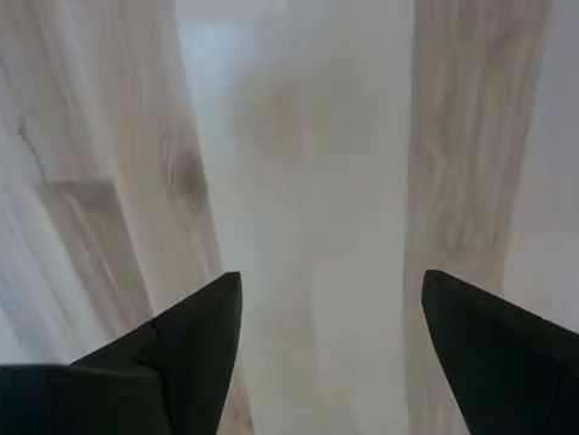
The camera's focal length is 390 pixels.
<question>the depth at pixel (545,325)?</question>
<answer>71 millimeters</answer>
<question>Is pixel (566,317) farther from the camera than pixel (572,192), or is it the other way around?</question>
<answer>pixel (566,317)</answer>
<question>What's the depth to pixel (34,376)?</question>
<answer>36 millimeters</answer>
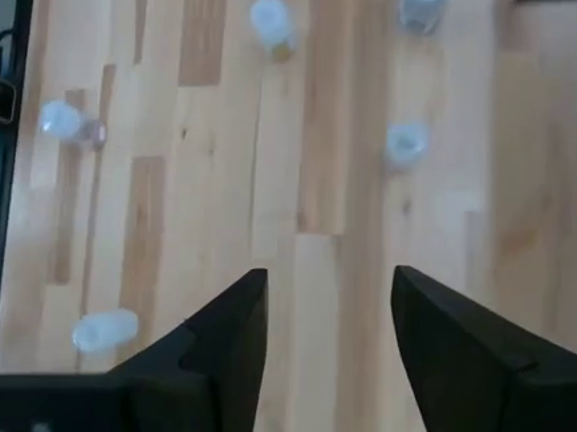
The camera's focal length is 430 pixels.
<question>the depth at pixel (214,252)?</question>
<answer>421 millimeters</answer>
<question>What's the depth to pixel (348,237)?</question>
<answer>400 millimeters</answer>
